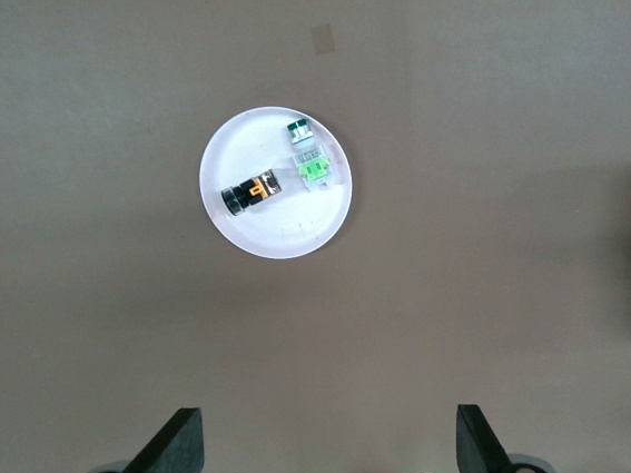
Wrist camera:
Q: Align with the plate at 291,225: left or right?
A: left
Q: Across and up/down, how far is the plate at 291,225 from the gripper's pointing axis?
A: left 7.8 cm and up 6.3 cm
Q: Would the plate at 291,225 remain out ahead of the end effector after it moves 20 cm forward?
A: yes
